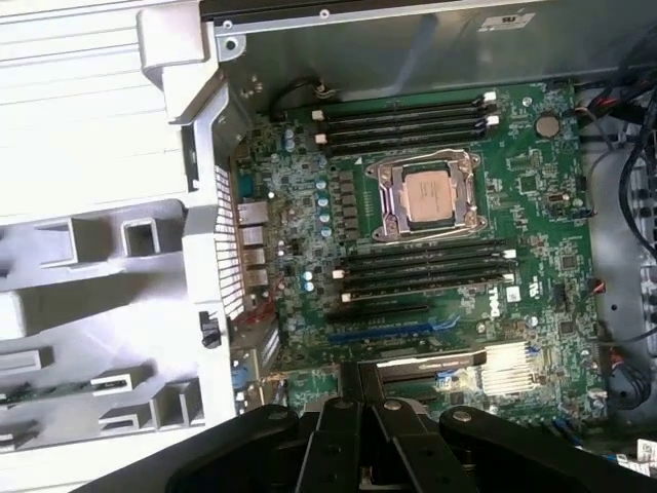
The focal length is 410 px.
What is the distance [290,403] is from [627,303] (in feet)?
1.070

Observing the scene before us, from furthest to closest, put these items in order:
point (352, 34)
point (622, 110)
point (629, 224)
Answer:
point (622, 110) > point (629, 224) > point (352, 34)

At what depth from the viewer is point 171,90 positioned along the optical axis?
8.29 inches

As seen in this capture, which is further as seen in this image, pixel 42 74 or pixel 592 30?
pixel 42 74

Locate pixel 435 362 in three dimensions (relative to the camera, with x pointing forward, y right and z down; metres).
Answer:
(0.290, 0.078, 0.080)

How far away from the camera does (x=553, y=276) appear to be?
35.8 centimetres

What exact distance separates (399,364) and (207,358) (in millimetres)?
142

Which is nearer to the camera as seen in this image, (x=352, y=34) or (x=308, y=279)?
(x=352, y=34)

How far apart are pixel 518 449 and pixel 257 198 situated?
0.302 metres

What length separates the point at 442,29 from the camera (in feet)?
0.806

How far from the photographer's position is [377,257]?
35.5cm

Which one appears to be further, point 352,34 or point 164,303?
point 164,303

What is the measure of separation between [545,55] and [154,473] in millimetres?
356

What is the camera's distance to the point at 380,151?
0.357 m

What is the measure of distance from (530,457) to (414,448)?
0.024m

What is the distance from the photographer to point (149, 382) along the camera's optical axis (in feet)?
1.229

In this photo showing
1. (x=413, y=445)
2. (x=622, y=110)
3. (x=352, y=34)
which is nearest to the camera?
(x=413, y=445)

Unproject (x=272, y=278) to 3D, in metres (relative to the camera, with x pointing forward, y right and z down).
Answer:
(0.356, -0.049, 0.024)

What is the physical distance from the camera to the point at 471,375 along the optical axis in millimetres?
360

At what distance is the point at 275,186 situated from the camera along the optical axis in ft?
1.173

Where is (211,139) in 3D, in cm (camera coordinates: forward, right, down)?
(22.3, -6.4, -6.2)

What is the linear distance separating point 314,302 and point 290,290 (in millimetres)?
24

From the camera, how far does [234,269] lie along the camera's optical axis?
303mm
